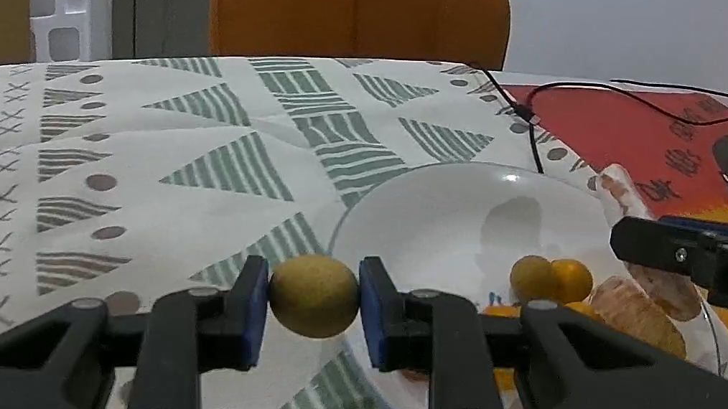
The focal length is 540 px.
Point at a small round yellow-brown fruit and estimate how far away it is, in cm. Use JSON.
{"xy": [311, 290], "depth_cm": 12.7}
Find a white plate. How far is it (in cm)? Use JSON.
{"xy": [451, 228], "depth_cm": 29.0}
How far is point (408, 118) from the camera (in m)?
0.420
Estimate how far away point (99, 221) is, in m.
0.272
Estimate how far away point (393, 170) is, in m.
0.356
